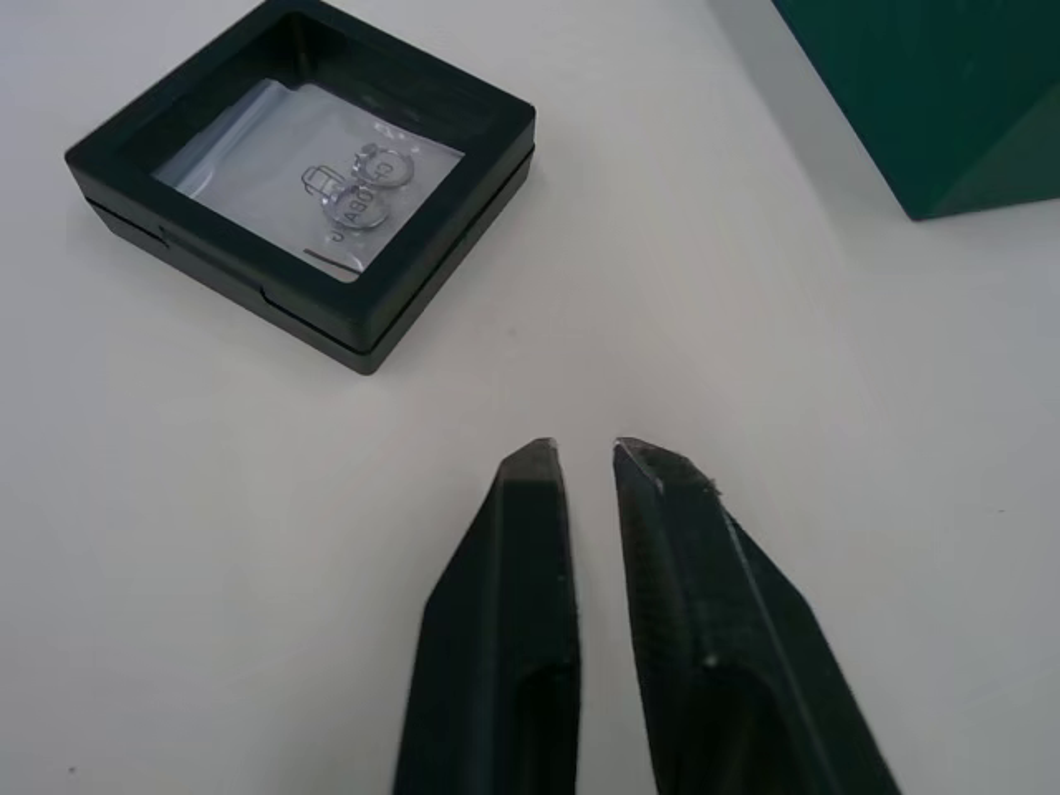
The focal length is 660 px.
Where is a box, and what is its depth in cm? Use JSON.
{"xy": [226, 169], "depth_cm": 15.1}
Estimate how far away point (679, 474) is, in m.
0.077
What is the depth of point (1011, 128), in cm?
14.8
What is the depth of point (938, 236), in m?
0.182
